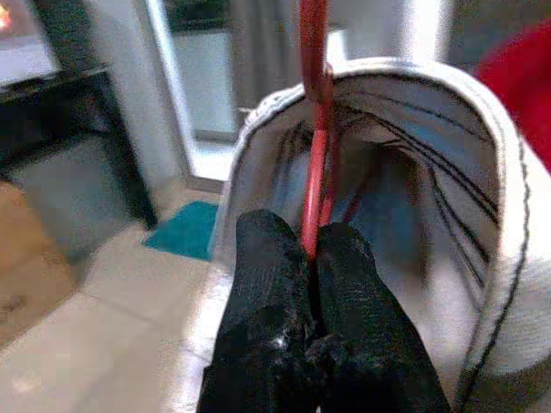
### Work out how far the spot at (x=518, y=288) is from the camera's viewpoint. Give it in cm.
6.9

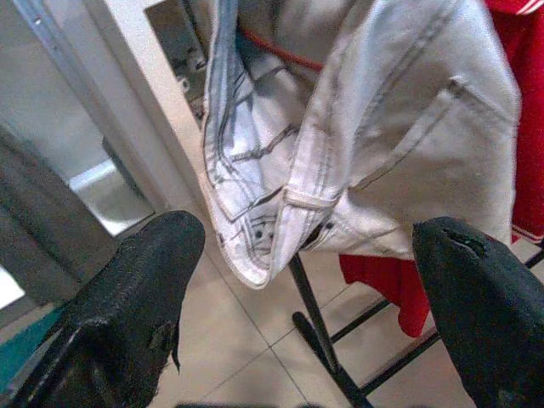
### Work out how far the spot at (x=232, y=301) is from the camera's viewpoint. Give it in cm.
100.2

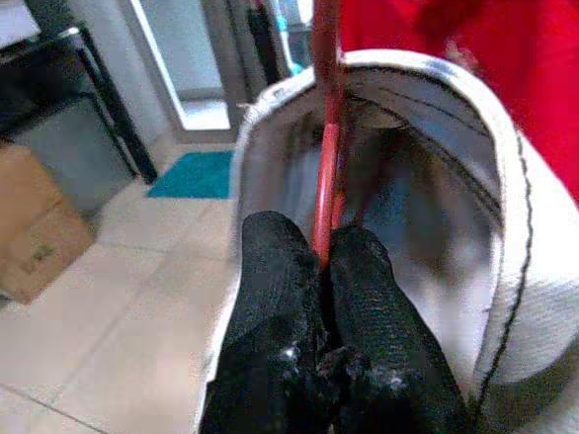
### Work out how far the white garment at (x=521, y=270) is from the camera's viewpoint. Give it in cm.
6.8

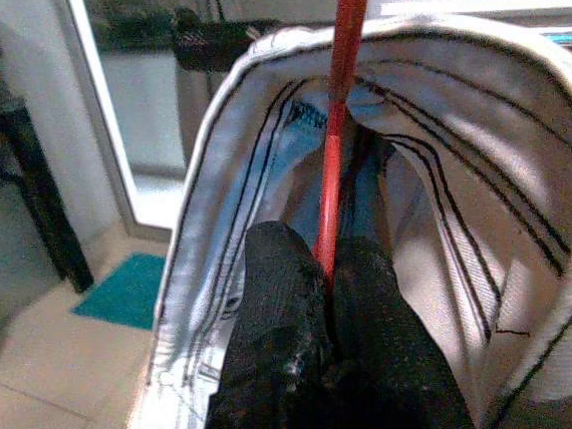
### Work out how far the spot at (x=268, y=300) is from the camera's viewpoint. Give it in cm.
6.5

